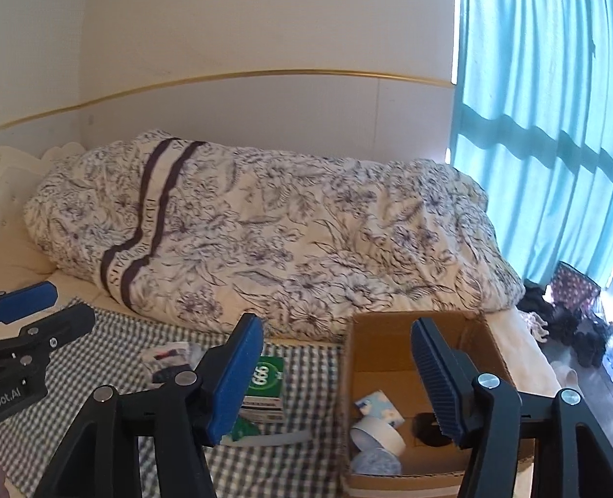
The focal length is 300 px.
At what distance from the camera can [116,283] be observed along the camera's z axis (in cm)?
65.7

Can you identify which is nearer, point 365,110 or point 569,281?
point 365,110

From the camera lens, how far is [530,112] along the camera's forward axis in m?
1.032

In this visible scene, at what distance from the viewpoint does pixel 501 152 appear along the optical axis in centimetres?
117.6

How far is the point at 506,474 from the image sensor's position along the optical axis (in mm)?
40

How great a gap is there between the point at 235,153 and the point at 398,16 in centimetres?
87.5

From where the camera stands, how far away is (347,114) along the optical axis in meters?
1.165

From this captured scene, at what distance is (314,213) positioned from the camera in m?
0.789

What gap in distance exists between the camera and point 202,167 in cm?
90.7

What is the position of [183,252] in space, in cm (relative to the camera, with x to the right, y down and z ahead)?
(-34.1, 1.0, 78.6)

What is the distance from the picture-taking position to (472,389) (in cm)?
7.1

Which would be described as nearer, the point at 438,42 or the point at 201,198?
the point at 201,198

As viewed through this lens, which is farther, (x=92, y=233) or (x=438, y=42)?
(x=438, y=42)

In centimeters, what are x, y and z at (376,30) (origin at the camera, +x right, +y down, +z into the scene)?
(26.3, -89.7, 97.6)

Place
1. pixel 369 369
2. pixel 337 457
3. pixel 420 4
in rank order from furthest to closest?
1. pixel 420 4
2. pixel 369 369
3. pixel 337 457

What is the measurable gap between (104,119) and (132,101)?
24.6 centimetres

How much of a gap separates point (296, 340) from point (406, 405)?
26.3 cm

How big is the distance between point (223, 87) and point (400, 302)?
116.7 cm

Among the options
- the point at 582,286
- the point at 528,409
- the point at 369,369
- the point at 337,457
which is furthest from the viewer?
the point at 582,286

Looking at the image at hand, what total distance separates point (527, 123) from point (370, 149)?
0.815 metres

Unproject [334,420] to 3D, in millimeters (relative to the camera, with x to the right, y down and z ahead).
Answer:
(40, 281, 436)

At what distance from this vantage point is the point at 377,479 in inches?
9.10

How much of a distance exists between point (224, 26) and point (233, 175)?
797 mm
